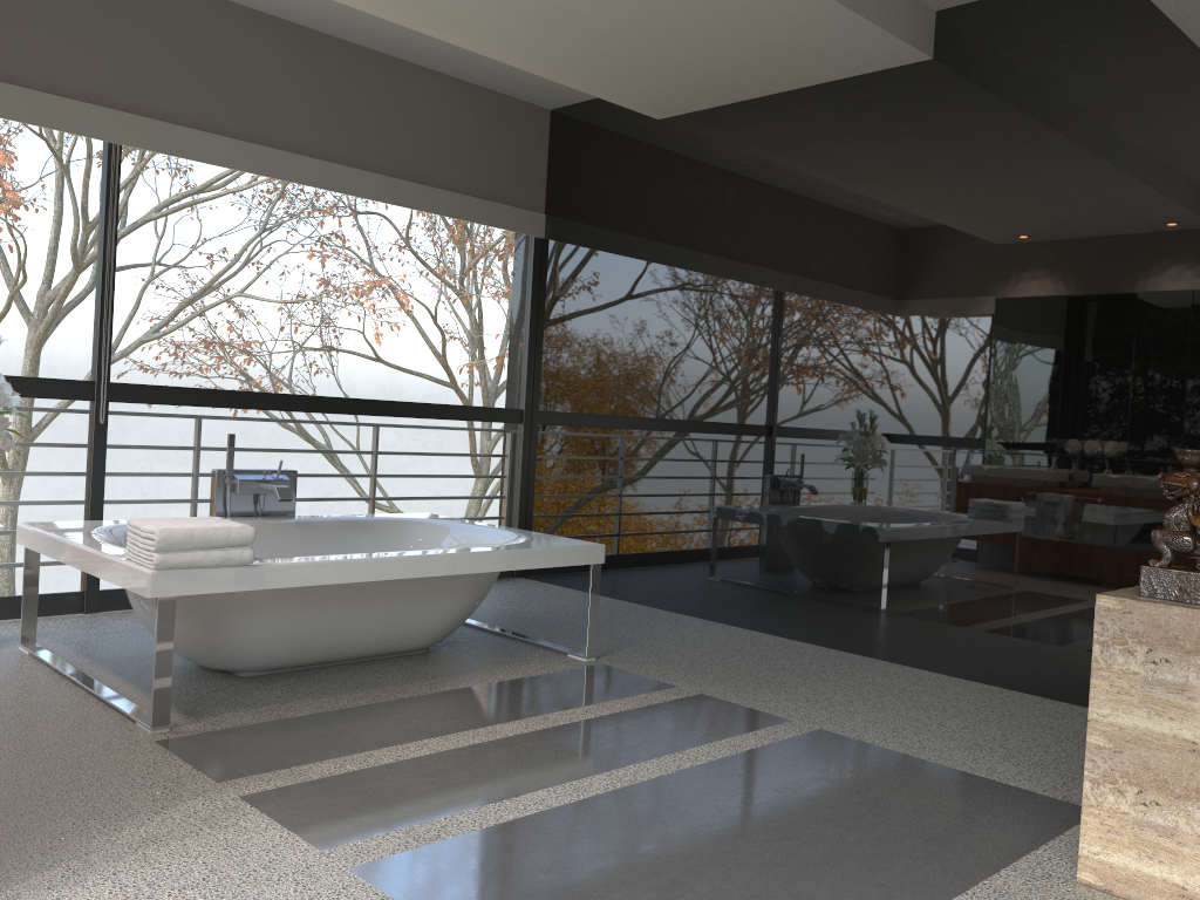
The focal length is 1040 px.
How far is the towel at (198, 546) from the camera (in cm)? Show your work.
Endpoints: (126, 544), (254, 540)
Physical size ≈ 41.4 cm
Size in the image = √((254 - 126)² + (544 - 540)²) = 128 px
Depth = focal length × physical size / size in the image = 1040 × 41.4 / 128 = 336.4 cm
